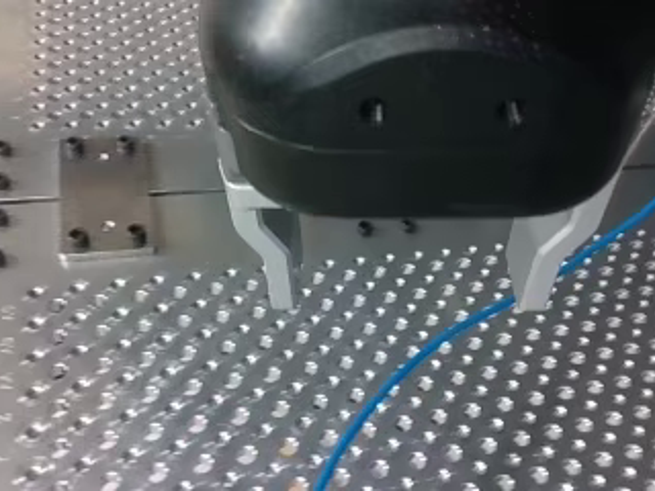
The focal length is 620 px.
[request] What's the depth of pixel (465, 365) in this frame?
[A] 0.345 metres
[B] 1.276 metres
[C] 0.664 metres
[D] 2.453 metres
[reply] [A]
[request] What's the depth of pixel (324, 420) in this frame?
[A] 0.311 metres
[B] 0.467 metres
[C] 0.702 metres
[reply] [A]
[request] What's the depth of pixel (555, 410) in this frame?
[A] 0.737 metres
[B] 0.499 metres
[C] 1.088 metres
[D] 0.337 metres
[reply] [D]
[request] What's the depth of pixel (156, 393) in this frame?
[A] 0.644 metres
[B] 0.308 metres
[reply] [B]
